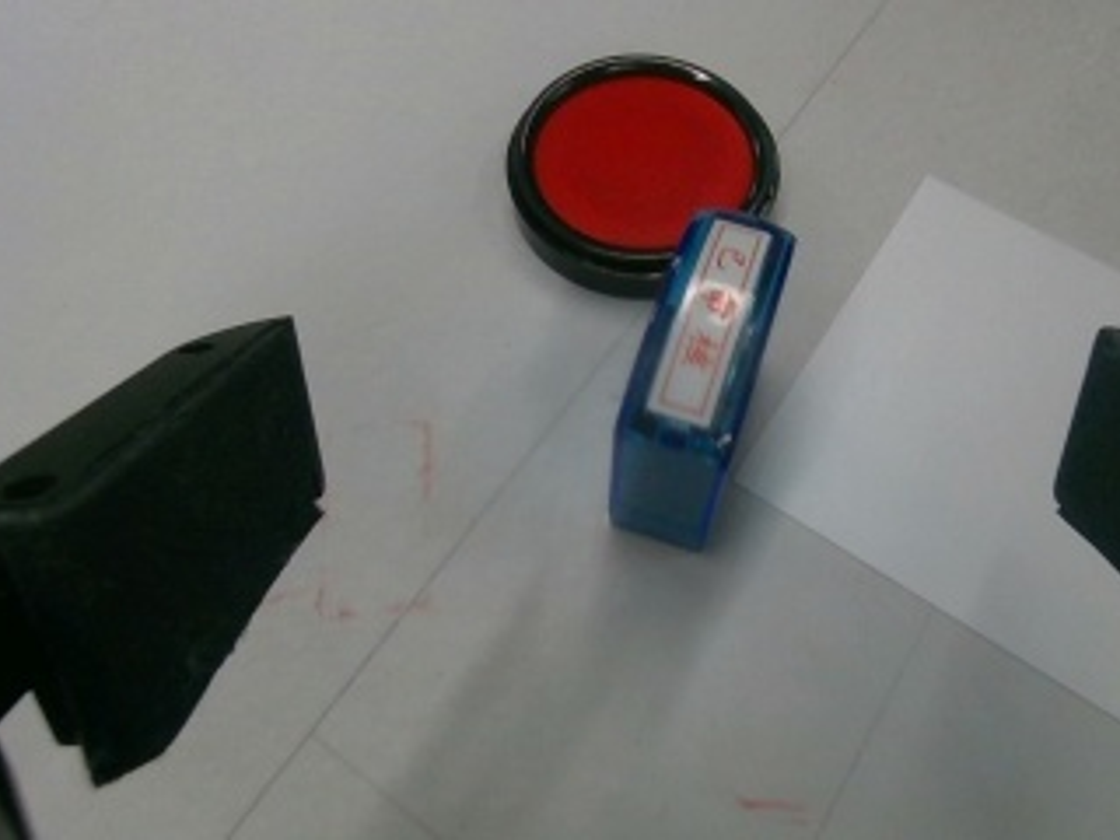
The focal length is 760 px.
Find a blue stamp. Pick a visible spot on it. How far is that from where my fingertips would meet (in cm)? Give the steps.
Where the fingertips would meet: at (670, 387), depth ≈ 10.8 cm
Blue stamp: at (698, 376), depth ≈ 11.9 cm
Ahead = object depth - fingertip depth = 11.9 - 10.8 = 1.1 cm
Right of the fingertips ≈ 0.5 cm
Down from the fingertips ≈ -0.2 cm
Straight-line distance = √(ahead² + right² + down²) = √(1.1² + 0.5² + (-0.2)²) = 1.2 cm
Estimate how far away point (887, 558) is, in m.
0.166
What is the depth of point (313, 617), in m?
0.159
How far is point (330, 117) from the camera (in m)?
0.210
